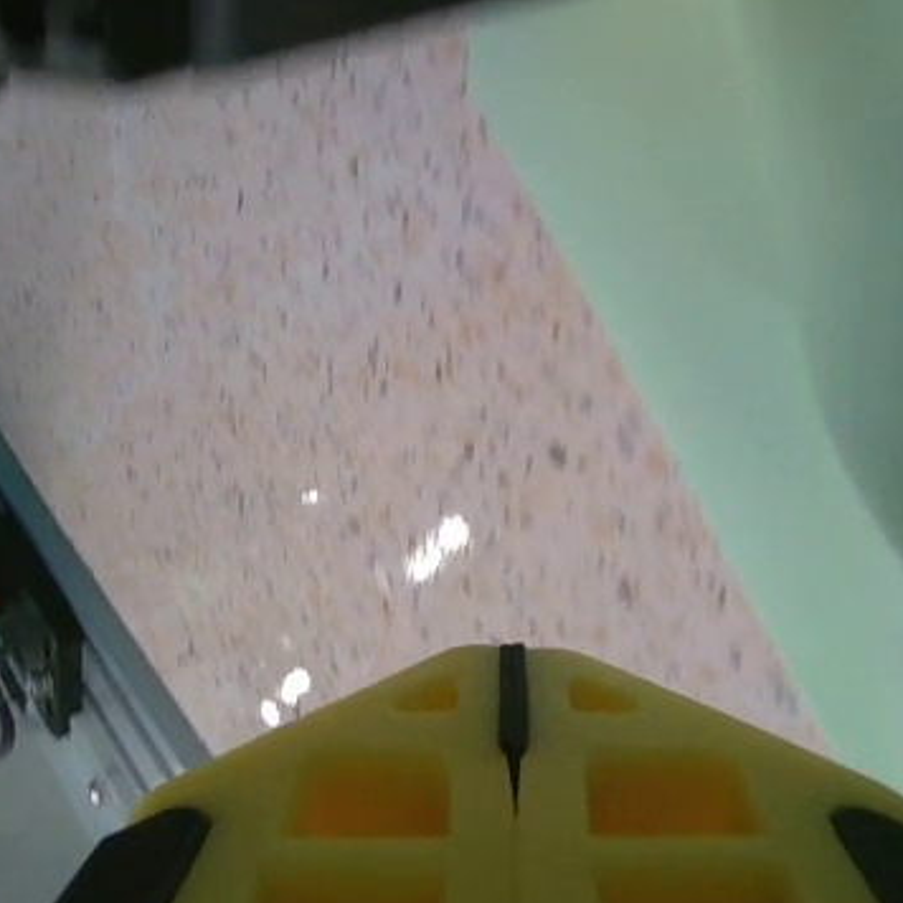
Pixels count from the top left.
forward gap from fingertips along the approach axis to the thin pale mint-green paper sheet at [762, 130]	5.4 cm
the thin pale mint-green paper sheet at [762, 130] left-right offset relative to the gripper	3.1 cm to the right
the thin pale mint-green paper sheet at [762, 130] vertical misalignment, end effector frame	4.0 cm up
